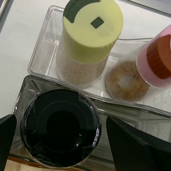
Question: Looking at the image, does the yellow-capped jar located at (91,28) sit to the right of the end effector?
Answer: Yep

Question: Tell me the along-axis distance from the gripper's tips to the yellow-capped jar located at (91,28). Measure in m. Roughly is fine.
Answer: Approx. 0.04 meters

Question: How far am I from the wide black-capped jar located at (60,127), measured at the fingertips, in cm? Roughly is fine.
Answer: Approx. 4 centimeters

